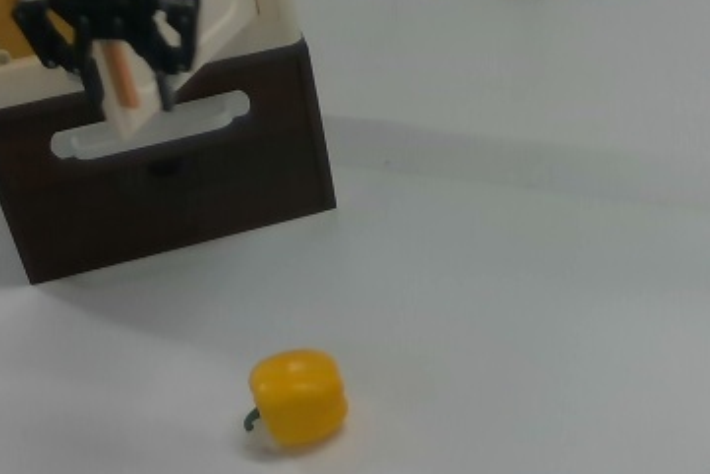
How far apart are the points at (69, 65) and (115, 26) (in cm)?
6.6
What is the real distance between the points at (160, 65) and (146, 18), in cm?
4.5
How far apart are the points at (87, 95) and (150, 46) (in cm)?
8.2
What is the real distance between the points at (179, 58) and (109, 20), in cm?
5.9
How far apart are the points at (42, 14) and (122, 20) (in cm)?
6.9
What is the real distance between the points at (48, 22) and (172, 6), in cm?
10.0
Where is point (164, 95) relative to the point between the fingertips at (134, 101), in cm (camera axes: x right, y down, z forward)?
2.8, -0.2, -2.3
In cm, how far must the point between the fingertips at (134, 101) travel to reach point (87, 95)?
3.8
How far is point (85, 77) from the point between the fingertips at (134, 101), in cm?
4.7
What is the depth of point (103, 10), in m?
0.889
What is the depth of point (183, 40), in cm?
90.3
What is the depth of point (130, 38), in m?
0.899
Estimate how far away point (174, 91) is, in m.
0.950
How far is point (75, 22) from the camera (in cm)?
89.9
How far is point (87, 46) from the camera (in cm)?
90.8
